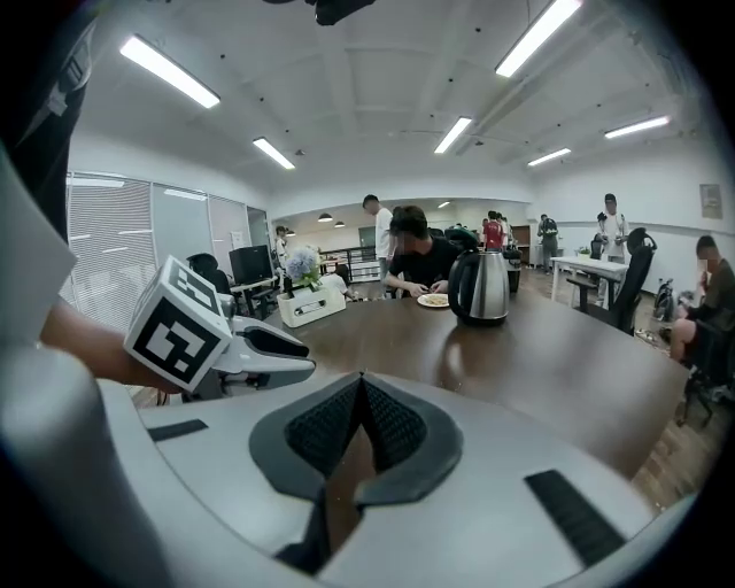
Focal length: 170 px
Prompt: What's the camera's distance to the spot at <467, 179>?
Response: 3.76 m

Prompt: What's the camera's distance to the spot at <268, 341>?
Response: 0.21 m

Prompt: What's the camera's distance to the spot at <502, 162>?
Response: 3.47 m

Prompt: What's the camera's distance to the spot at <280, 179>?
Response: 3.92 m

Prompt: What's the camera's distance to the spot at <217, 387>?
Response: 0.11 m

